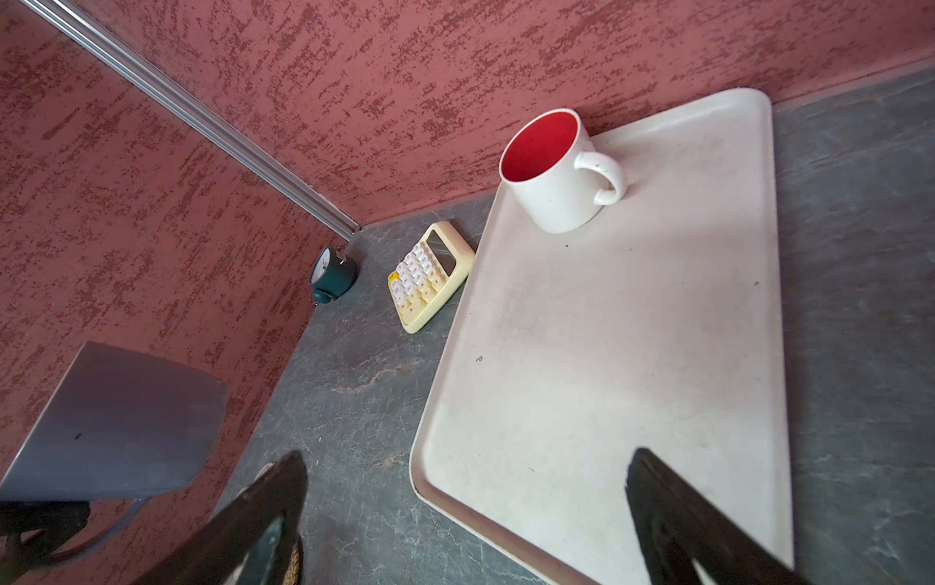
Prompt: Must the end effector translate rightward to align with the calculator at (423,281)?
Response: no

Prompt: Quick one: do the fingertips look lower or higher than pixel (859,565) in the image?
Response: higher

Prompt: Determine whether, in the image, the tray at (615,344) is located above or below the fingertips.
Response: above

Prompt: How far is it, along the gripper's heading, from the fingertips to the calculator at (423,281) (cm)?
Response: 32.8cm

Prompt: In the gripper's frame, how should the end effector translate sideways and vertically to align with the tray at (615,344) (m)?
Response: 0.124m to the right, then 0.069m down

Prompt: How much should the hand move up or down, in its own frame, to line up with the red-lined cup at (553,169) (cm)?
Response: 4.3cm up

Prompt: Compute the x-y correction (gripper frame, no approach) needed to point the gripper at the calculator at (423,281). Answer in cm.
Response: 4.5cm to the left, then 10.5cm down

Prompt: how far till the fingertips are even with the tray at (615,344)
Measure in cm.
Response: 14.9cm

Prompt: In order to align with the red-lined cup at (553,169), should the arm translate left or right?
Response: right

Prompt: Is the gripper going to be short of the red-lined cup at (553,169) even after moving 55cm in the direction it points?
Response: no

